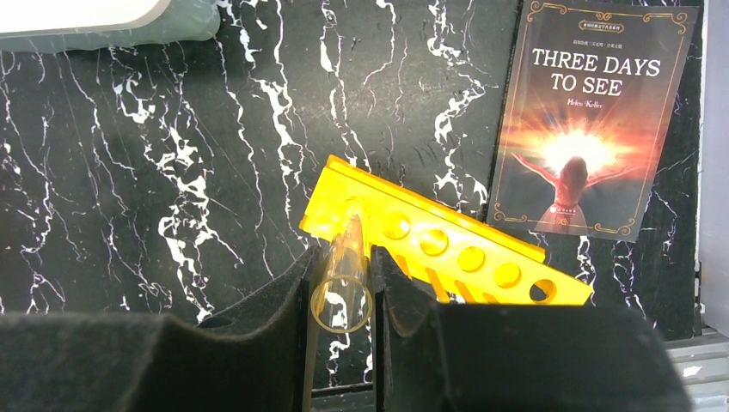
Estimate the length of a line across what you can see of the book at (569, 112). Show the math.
Physical size ≈ 14.7 cm
Opposite edges: (505, 101), (666, 129)
Size in pixels = sqrt((666 - 505)^2 + (129 - 101)^2) = 163 px
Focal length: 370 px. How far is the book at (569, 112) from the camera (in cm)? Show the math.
Depth = focal length * physical size / size in pixels = 370 * 14.7 / 163 = 33.4 cm
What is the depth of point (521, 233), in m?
0.372
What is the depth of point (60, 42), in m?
0.305
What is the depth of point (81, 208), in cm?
36.6
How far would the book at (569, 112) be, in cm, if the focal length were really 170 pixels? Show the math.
Depth = focal length * physical size / size in pixels = 170 * 14.7 / 163 = 15.3 cm
